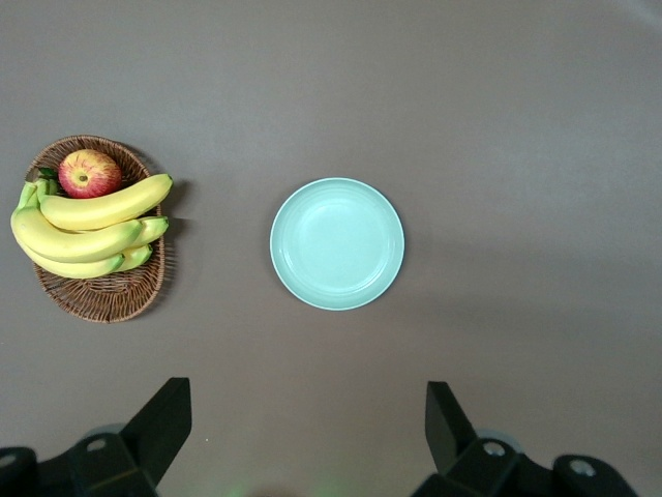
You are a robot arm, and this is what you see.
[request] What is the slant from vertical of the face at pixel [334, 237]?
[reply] about 89 deg
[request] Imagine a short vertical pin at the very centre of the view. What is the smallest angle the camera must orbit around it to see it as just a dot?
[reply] about 9 deg
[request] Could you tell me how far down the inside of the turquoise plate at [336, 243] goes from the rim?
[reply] about 1.6 centimetres
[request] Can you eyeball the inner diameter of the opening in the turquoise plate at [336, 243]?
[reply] about 18.5 centimetres
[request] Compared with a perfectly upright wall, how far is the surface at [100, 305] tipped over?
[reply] about 49 deg
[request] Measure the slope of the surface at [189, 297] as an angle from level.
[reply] about 0 deg
